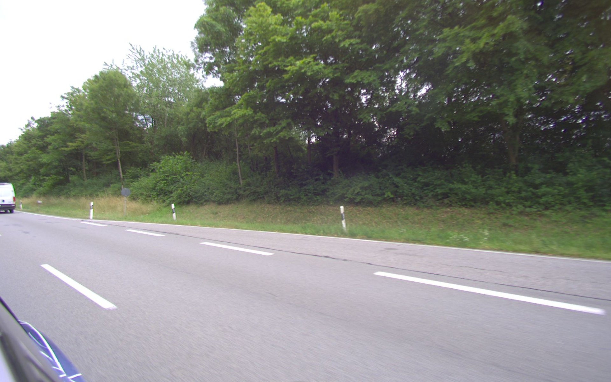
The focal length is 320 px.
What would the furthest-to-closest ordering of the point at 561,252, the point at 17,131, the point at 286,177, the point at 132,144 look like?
the point at 17,131
the point at 132,144
the point at 286,177
the point at 561,252

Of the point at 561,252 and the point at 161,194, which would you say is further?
the point at 161,194

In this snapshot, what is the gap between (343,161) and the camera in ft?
69.8

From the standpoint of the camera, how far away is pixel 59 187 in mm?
44363

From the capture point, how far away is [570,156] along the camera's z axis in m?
12.5

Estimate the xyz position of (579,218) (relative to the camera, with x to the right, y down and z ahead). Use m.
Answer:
(9.36, 0.93, 10.67)

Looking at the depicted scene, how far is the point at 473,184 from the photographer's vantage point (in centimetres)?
1331

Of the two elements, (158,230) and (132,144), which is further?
(132,144)

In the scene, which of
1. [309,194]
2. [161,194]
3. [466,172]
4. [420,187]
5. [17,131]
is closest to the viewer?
[466,172]

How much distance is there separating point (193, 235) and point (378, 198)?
29.4 feet

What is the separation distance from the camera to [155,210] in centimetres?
2480

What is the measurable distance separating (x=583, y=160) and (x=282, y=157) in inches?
599

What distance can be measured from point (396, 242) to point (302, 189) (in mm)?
9772

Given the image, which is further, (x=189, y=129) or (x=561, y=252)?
(x=189, y=129)

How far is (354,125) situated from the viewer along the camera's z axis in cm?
1836

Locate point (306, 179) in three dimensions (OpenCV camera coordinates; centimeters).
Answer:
(39, -67, 1981)

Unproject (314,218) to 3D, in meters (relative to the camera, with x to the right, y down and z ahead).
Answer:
(0.70, 1.44, 16.58)

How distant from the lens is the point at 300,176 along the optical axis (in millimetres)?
21843

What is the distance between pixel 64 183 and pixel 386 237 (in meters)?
54.8

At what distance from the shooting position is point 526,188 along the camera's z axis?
40.4 feet

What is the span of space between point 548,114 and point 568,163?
7.72m

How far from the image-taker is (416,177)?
611 inches

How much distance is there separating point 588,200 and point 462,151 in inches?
199
